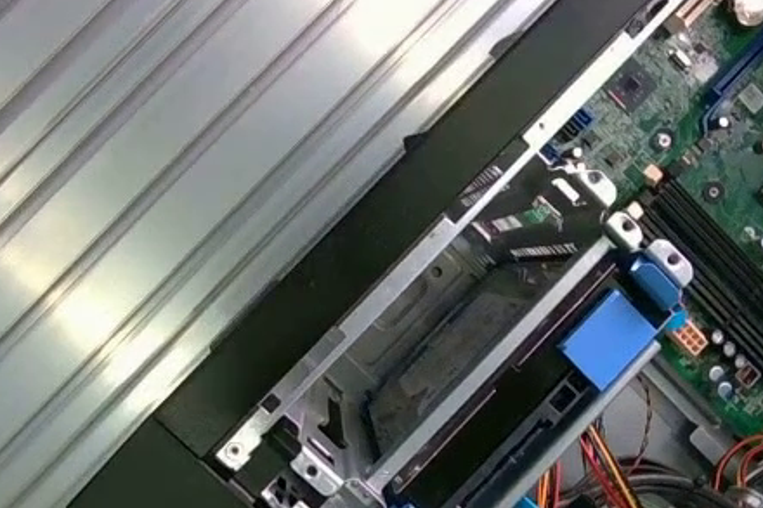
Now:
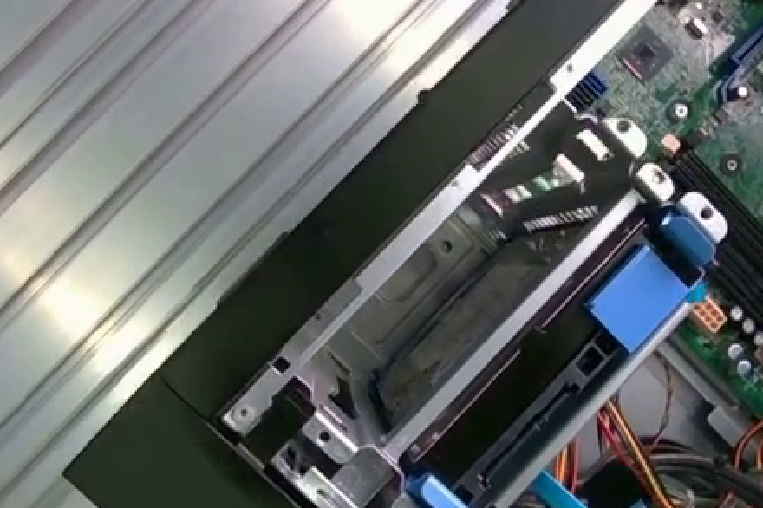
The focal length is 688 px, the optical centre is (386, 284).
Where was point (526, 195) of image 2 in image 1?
[513, 224]
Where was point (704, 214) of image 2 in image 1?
[671, 260]
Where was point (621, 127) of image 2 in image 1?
[592, 178]
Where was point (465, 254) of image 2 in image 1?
[455, 278]
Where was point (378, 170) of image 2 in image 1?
[360, 225]
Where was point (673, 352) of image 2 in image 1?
[657, 373]
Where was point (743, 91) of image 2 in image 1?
[724, 121]
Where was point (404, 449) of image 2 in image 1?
[388, 481]
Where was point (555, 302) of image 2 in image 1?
[532, 341]
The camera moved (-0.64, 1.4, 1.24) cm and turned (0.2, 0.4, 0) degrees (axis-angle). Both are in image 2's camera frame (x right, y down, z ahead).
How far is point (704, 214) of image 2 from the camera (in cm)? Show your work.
Match in image 1: (671, 260)
Lens distortion: small
With the camera's turn undone = (671, 260) rotated by (-0.2, -0.4, 0) degrees = (665, 262)
Shift in y = 262 - 214 = 48 px
Pixels from centre = 262 - 284 = -22 px
Depth = (focal length · move down - pixels from centre · move ahead) / shift = (688 · 1.4 - (-22) · 1.24) / 48 = (963.2 - (-27.28)) / 48 = 990.48 / 48 = 20.6 cm
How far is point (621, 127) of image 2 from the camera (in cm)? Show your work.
Match in image 1: (592, 178)
Lens distortion: small
With the camera's turn undone = (592, 178) rotated by (-0.2, -0.4, 0) degrees = (587, 181)
Shift in y = 181 - 127 = 54 px
Pixels from centre = 181 - 284 = -103 px
Depth = (focal length · move down - pixels from centre · move ahead) / shift = (688 · 1.4 - (-103) · 1.24) / 54 = (963.2 - (-127.72)) / 54 = 1090.92 / 54 = 20.2 cm
